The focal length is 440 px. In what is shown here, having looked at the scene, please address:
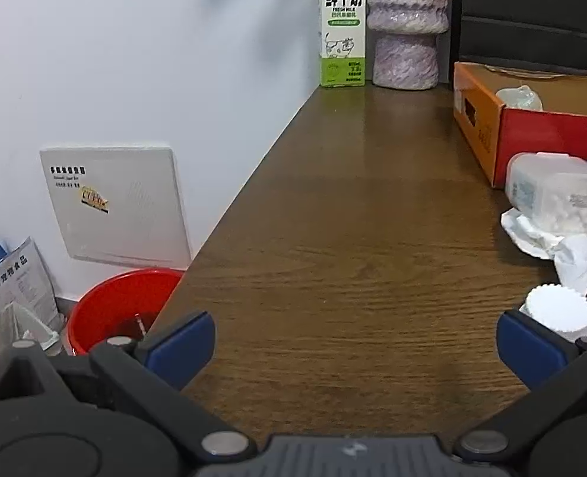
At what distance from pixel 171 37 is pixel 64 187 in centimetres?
52.5

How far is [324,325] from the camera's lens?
0.226 metres

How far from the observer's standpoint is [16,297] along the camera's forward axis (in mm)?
1147

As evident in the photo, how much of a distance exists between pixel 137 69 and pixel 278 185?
68.2 centimetres

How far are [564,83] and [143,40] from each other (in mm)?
803

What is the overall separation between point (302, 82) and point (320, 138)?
39.1 cm

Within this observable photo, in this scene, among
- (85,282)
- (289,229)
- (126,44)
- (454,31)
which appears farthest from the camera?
(85,282)

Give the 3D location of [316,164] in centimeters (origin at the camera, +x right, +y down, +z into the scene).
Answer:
(2.1, -6.9, 41.2)

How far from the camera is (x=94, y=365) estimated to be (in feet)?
0.291

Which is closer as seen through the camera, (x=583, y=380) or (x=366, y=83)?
(x=583, y=380)

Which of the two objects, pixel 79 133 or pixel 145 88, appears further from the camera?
pixel 79 133

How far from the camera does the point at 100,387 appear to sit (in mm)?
89

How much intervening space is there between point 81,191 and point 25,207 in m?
0.279

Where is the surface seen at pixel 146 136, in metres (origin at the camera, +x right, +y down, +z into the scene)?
(-0.341, -0.226, 0.957)

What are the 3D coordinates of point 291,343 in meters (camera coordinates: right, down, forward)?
(-0.002, 0.052, 0.217)

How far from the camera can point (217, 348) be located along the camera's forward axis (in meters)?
0.217

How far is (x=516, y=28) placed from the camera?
572mm

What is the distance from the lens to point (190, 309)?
0.797ft

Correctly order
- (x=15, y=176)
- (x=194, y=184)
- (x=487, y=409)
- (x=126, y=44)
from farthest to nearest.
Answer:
(x=15, y=176) > (x=194, y=184) > (x=126, y=44) > (x=487, y=409)

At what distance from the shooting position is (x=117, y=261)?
116.1cm

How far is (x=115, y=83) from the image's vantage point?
0.906 meters

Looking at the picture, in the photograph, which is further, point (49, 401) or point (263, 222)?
point (263, 222)

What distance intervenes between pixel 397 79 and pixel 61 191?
92.0cm
